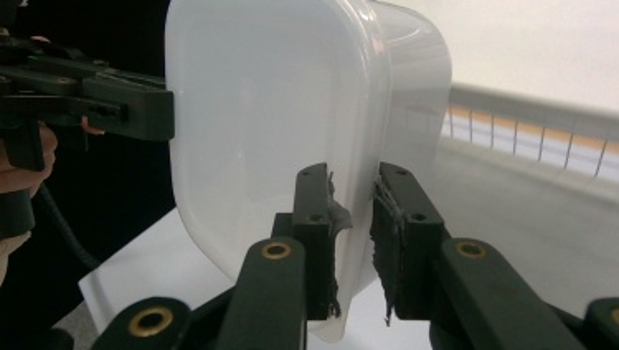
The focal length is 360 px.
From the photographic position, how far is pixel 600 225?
29.8cm

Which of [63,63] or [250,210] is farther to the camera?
[63,63]

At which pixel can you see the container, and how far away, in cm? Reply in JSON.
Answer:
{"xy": [286, 132], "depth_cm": 13.3}

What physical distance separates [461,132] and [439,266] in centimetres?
40.5

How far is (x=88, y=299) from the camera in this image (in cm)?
46.4

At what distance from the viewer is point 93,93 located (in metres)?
0.190

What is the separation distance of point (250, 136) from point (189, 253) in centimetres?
35.8

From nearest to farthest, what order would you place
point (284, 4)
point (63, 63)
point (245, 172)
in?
point (284, 4), point (245, 172), point (63, 63)

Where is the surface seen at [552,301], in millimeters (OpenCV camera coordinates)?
(189, 98, 271)

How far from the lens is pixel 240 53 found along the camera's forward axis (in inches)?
5.42

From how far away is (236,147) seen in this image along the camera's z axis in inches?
6.44

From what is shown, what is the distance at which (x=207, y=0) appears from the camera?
142 millimetres

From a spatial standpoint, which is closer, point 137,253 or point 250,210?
point 250,210

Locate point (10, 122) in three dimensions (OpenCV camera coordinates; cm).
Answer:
(-14.3, -2.5, 17.6)

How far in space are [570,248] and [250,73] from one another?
306 mm

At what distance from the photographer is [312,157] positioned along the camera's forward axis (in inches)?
4.85

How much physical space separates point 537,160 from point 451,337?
371 mm

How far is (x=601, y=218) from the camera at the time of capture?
302mm
